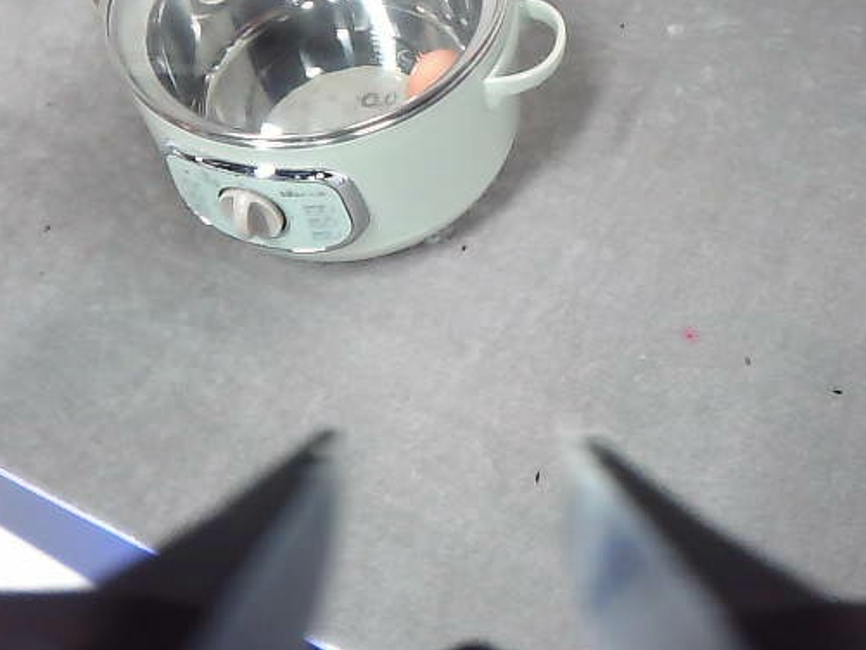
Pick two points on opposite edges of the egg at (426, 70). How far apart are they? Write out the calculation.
Physical size ≈ 3.9 cm
Edges: (406, 91), (449, 48)
Apparent size = √((449 − 406)² + (91 − 48)²) = 61 px
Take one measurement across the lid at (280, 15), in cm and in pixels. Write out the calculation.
Physical size ≈ 23.2 cm
Edges: (108, 15), (502, 15)
Apparent size = 502 − 108 = 394 px
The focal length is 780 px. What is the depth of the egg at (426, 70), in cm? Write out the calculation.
Depth = focal length × physical size ÷ apparent size = 780 × 3.9 ÷ 61 = 49.9 cm
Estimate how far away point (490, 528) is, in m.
0.436
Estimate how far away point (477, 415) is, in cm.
46.8
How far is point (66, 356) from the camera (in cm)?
50.5
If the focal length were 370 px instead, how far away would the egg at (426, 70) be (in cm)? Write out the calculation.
Depth = focal length × physical size ÷ apparent size = 370 × 3.9 ÷ 61 = 23.7 cm
